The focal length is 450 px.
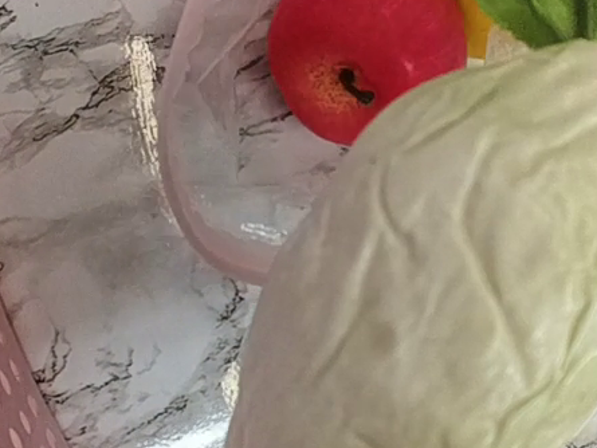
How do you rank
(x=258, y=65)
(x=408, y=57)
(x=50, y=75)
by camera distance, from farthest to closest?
(x=258, y=65) → (x=50, y=75) → (x=408, y=57)

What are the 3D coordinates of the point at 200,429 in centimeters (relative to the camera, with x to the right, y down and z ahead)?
(-4.4, 8.8, 18.0)

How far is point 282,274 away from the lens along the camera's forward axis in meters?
0.064

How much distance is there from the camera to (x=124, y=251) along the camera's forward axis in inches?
6.82

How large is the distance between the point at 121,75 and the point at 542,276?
0.176 metres

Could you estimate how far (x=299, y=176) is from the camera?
7.80 inches

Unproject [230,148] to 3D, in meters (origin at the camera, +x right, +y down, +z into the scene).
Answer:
(-0.029, -0.032, 0.188)

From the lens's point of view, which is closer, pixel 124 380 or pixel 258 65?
pixel 124 380

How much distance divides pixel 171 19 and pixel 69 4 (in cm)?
4.7

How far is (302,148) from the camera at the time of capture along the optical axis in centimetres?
19.9

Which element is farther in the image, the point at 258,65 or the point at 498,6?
the point at 258,65

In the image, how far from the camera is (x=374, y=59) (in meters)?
0.148

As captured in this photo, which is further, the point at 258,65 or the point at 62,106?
the point at 258,65

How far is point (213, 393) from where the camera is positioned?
18.2 centimetres

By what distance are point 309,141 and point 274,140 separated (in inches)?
0.63

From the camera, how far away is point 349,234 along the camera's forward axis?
58mm

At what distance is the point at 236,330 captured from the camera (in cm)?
18.7

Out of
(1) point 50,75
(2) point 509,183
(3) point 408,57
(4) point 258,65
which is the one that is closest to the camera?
(2) point 509,183

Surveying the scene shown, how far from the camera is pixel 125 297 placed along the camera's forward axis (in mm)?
173

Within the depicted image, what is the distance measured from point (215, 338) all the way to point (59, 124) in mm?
110

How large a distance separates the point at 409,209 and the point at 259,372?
3.1 centimetres

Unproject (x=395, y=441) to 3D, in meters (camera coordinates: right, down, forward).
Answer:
(0.012, 0.027, 0.051)

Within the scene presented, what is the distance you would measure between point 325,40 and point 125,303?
0.126 metres
